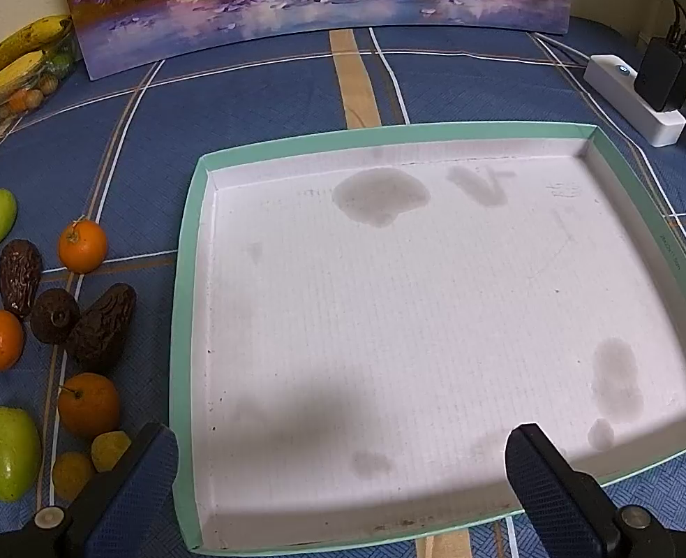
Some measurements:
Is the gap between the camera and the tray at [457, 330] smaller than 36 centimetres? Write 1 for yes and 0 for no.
1

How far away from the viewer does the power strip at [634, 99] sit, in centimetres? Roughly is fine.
Approx. 31 centimetres.

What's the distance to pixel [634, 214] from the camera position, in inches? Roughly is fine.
Approx. 10 inches.

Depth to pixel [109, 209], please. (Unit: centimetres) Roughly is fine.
Approx. 28 centimetres.

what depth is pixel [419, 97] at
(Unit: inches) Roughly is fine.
Approx. 13 inches.

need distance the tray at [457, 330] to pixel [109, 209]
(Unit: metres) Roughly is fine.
Approx. 0.26 metres.

